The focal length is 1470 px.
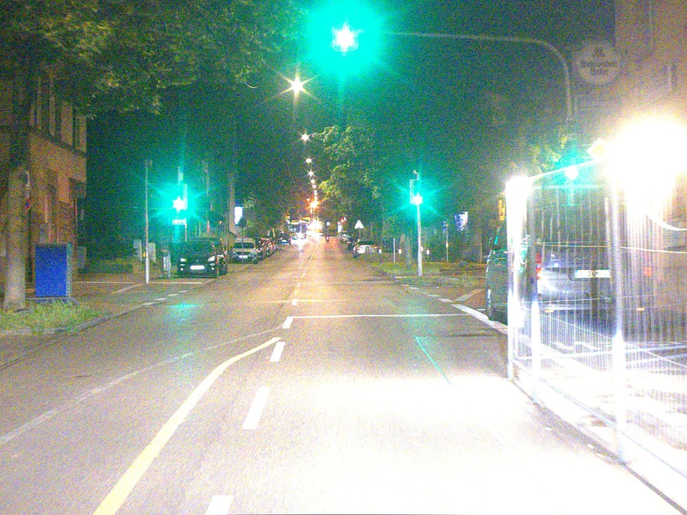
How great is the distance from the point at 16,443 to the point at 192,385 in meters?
4.06

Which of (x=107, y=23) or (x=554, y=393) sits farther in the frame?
(x=107, y=23)

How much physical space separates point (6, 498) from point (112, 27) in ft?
56.0

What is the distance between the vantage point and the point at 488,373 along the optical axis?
53.2 ft

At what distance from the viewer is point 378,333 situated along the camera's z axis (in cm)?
2253

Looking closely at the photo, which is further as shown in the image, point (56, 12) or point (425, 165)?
point (425, 165)

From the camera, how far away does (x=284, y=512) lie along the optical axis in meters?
8.14

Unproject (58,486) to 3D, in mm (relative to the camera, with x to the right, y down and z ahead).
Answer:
(-1794, 1435, 9262)

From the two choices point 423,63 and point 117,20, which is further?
point 423,63

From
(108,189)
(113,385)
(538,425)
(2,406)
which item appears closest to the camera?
(538,425)

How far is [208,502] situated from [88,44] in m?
15.2

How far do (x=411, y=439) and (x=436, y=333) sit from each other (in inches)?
449

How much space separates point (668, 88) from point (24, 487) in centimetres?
2150

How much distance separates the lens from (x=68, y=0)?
22807 mm

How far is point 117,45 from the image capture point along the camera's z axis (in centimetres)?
2432

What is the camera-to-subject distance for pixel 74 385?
52.1ft

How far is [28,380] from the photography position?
16.5 m

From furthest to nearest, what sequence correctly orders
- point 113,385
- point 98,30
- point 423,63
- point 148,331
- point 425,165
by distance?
point 423,63 → point 425,165 → point 148,331 → point 98,30 → point 113,385

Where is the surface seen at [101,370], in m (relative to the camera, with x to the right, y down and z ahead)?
(-2.88, 1.34, 17.52)

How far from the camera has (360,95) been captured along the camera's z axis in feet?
192

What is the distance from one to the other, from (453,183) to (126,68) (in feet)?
114

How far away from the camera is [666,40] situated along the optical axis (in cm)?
2994

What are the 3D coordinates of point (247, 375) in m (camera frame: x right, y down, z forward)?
(-1.05, 1.28, 16.03)
